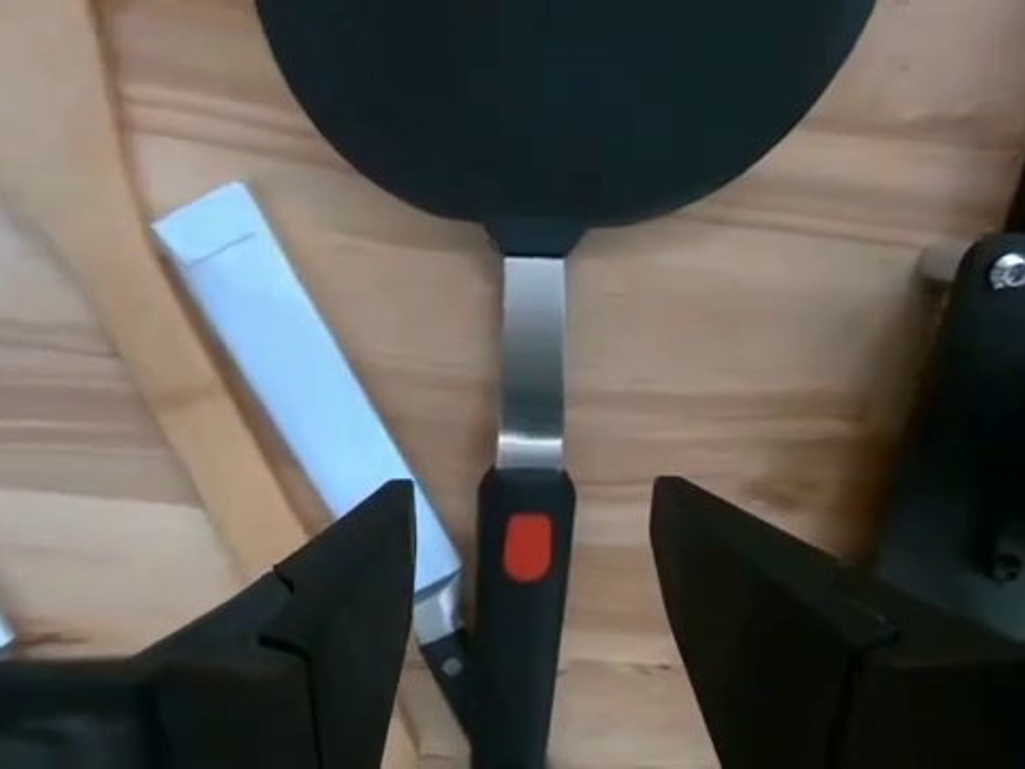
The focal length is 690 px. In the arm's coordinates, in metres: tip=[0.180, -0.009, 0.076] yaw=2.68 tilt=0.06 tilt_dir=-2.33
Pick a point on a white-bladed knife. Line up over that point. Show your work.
White-bladed knife: at (295, 342)
Going straight down, the gripper lands at: (514, 360)
Gap right in the picture ~ -0.061 m
Gap up in the picture ~ 0.003 m
Picture right, in the arm's axes = (cos(yaw), sin(yaw)) = (cos(2.68), sin(2.68)) = (-0.895, 0.445)
Picture up, in the arm's axes = (-sin(yaw), cos(yaw)) = (-0.445, -0.895)
Move = gap right * picture right + gap up * picture up = -0.061 * (-0.895, 0.445) + 0.003 * (-0.445, -0.895) = (0.053, -0.030) m
Target = tip + move = (0.180, -0.009) + (0.053, -0.030) = (0.233, -0.039) m
Distance to move = sqrt(0.053**2 + (-0.030)**2) = 0.061 m
Lined up before moving (within 0.02 m)? 0.061 >= 0.02, so no
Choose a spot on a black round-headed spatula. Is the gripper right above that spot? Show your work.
Black round-headed spatula: at (562, 86)
Going straight down, the gripper lands at: (514, 360)
Gap right in the picture ~ 0.010 m
Gap up in the picture ~ 0.069 m
Picture right, in the arm's axes = (cos(yaw), sin(yaw)) = (cos(2.68), sin(2.68)) = (-0.895, 0.445)
Picture up, in the arm's axes = (-sin(yaw), cos(yaw)) = (-0.445, -0.895)
Move = gap right * picture right + gap up * picture up = 0.010 * (-0.895, 0.445) + 0.069 * (-0.445, -0.895) = (-0.040, -0.057) m
Target = tip + move = (0.180, -0.009) + (-0.040, -0.057) = (0.140, -0.066) m
Distance to move = sqrt((-0.040)**2 + (-0.057)**2) = 0.070 m
Lined up (within 0.02 m)? 0.070 >= 0.02, so no
